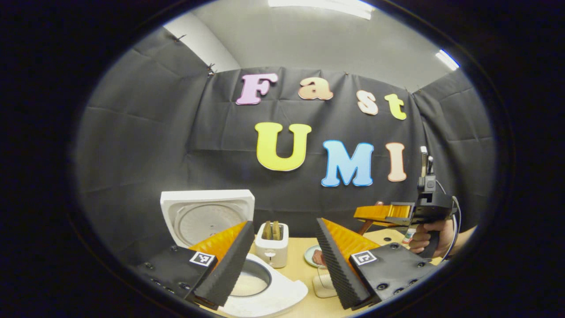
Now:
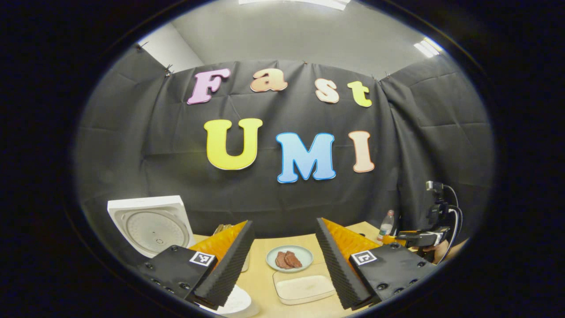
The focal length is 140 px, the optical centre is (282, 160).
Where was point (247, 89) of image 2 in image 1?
[295, 96]
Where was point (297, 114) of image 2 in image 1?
[342, 123]
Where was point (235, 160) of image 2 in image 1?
[284, 162]
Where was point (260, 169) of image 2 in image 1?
[305, 172]
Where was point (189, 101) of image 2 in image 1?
[238, 102]
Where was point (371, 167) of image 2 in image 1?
[404, 177]
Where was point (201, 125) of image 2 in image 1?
[251, 126]
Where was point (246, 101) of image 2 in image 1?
[295, 107]
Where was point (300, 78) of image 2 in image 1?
[343, 89]
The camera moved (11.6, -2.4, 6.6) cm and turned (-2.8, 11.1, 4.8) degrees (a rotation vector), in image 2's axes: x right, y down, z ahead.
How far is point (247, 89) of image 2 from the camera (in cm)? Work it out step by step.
Same point in image 1: (295, 96)
Lens distortion: too large to triangulate
Depth ≈ 81.8 cm
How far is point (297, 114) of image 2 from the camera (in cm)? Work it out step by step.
Same point in image 1: (342, 123)
Lens distortion: too large to triangulate
Depth ≈ 83.8 cm
